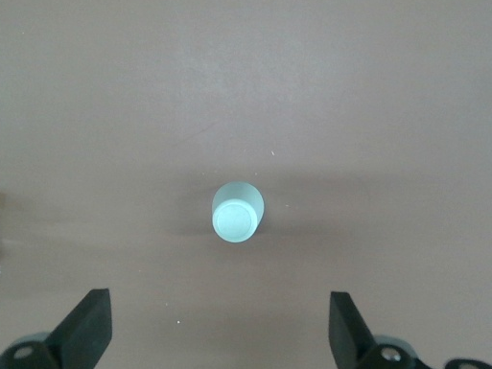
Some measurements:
> From the wrist camera view, how far is the light blue cup at 239,201 from the fingertips? (Unit: cm)
29.9
